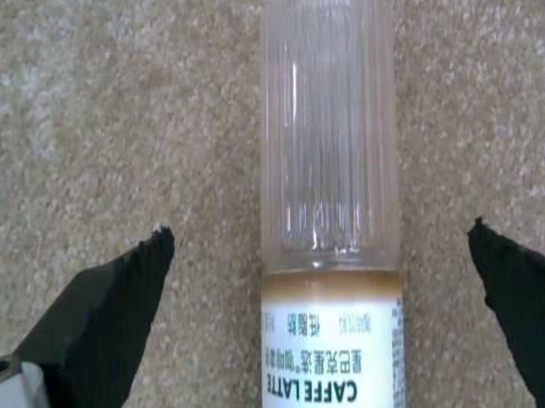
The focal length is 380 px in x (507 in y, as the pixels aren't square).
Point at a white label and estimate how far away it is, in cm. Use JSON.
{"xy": [332, 355], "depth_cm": 11.3}
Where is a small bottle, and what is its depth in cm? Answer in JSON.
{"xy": [332, 286], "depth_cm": 11.6}
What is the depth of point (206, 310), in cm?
16.2
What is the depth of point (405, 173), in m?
0.174
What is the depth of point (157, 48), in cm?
17.1
